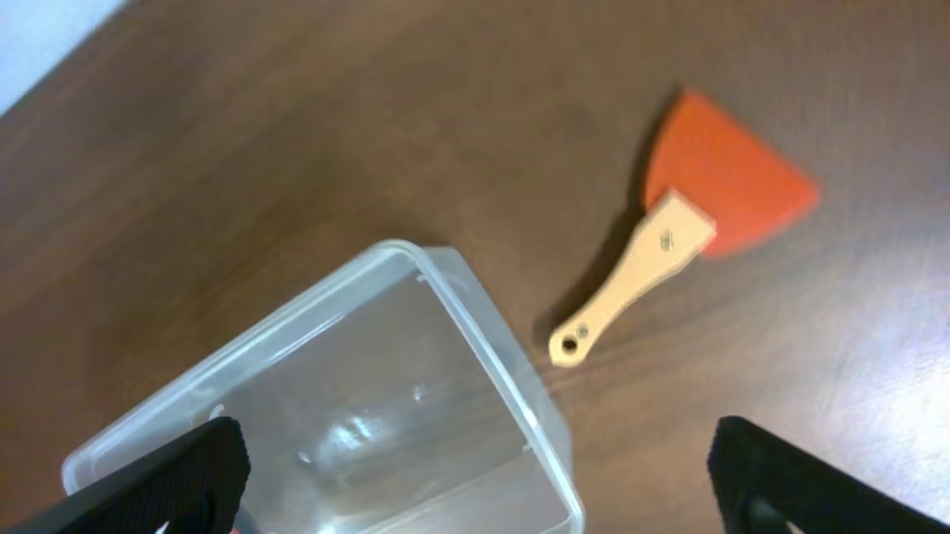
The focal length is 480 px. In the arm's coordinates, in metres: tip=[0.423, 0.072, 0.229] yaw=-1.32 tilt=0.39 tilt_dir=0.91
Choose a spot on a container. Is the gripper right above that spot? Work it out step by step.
Container: at (377, 386)
Going straight down, the gripper lands at: (560, 275)
Error right in the image ≈ -0.135 m
Error up in the image ≈ -0.092 m
Image right, in the arm's axes = (cos(yaw), sin(yaw)) = (cos(-1.32), sin(-1.32)) = (0.248, -0.969)
Image up, in the arm's axes = (-sin(yaw), cos(yaw)) = (0.969, 0.248)
Move = error right * image right + error up * image up = -0.135 * (0.248, -0.969) + (-0.092) * (0.969, 0.248) = (-0.123, 0.108) m
Goal = tip + move = (0.423, 0.072) + (-0.123, 0.108) = (0.300, 0.180) m
Distance to move = sqrt((-0.123)^2 + 0.108^2) = 0.164 m
Lined up (within 0.02 m)? 0.164 >= 0.02, so no
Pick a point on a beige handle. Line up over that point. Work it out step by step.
Beige handle: at (674, 232)
Going straight down, the gripper lands at: (560, 275)
Error right in the image ≈ 0.070 m
Error up in the image ≈ 0.032 m
Image right, in the arm's axes = (cos(yaw), sin(yaw)) = (cos(-1.32), sin(-1.32)) = (0.248, -0.969)
Image up, in the arm's axes = (-sin(yaw), cos(yaw)) = (0.969, 0.248)
Move = error right * image right + error up * image up = 0.070 * (0.248, -0.969) + 0.032 * (0.969, 0.248) = (0.048, -0.060) m
Goal = tip + move = (0.423, 0.072) + (0.048, -0.060) = (0.471, 0.012) m
Distance to move = sqrt(0.048^2 + (-0.060)^2) = 0.077 m
Lined up to begin with (within 0.02 m)? 0.077 >= 0.02, so no
